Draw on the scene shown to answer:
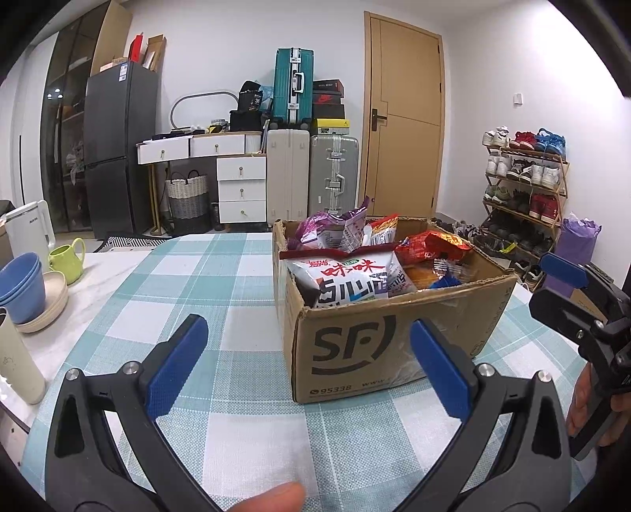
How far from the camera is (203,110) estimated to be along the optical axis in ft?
6.799

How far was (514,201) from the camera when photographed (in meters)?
1.800

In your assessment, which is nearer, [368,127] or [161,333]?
[161,333]

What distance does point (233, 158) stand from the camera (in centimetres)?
184.0

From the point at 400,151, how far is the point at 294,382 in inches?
133.69

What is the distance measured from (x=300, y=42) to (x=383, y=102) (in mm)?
1314

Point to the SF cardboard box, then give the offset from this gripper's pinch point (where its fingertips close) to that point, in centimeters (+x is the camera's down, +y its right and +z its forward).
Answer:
(379, 347), offset (4.1, 5.4, 4.3)

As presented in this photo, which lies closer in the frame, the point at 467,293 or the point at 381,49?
the point at 467,293

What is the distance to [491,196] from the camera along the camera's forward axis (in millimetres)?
2054

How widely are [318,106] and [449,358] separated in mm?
2316

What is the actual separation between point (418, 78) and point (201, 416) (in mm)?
3896

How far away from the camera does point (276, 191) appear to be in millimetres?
2005

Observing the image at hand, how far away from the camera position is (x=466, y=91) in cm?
236.3

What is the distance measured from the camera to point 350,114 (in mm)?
2612

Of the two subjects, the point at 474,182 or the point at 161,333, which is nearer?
the point at 161,333

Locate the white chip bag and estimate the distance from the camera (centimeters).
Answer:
[347,284], 18.0 centimeters

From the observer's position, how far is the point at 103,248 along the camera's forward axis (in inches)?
69.19

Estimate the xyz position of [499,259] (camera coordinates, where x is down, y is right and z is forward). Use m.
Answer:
(0.070, 1.275, 1.282)

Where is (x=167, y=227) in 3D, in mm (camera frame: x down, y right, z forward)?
(-214, -1414, 2120)

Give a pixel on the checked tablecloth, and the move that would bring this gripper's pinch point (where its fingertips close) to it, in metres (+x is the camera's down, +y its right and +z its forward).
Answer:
(245, 394), offset (0.113, -0.066, 0.080)
